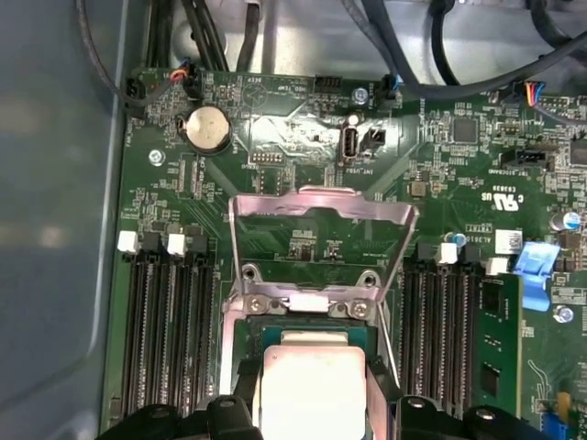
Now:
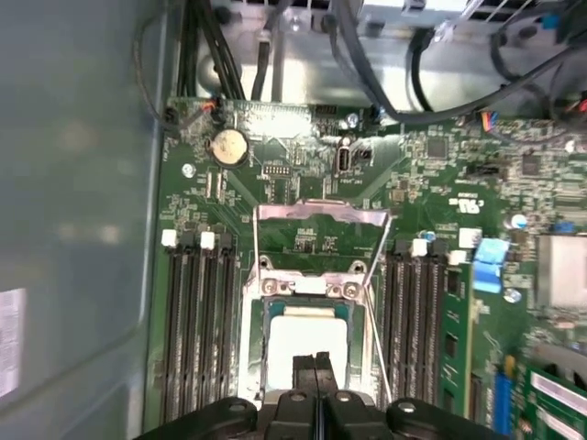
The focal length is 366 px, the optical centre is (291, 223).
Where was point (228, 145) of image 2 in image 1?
[206, 125]
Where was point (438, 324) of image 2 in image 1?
[471, 351]
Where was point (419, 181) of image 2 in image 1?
[444, 170]
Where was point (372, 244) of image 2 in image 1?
[387, 249]
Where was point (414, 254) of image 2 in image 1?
[441, 262]
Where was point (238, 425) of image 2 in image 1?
on the gripper
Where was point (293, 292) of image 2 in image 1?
[286, 311]
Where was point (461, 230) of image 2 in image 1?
[497, 232]
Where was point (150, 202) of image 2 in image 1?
[108, 197]
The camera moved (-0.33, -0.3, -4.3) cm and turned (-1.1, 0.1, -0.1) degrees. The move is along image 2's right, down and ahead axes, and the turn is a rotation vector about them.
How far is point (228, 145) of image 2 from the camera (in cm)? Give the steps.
Same point in image 1: (206, 125)
Lens distortion: small
With the camera's turn undone = (206, 125) rotated by (1.1, -0.1, 0.1) degrees = (205, 117)
Disparity in y = 117 - 145 = -28 px
Pixels from centre = 117 - 223 = -106 px
Depth = (focal length * move down - pixels from centre * move ahead) / disparity = (366 * (-0.3) - (-106) * (-4.3)) / (-28) = (-109.8 - 455.8) / (-28) = -565.6 / (-28) = 20.2 cm
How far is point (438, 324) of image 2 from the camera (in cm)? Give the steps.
Same point in image 1: (471, 351)
Lens distortion: small
With the camera's turn undone = (471, 351) rotated by (1.1, -0.1, 0.1) degrees = (469, 343)
Disparity in x = 469 - 438 = 31 px
Pixels from centre = 469 - 291 = 178 px
Depth = (focal length * move right - pixels from centre * move ahead) / disparity = (366 * (-0.33) - 178 * (-4.3)) / 31 = (-120.78 - (-765.4)) / 31 = 644.62 / 31 = 20.8 cm
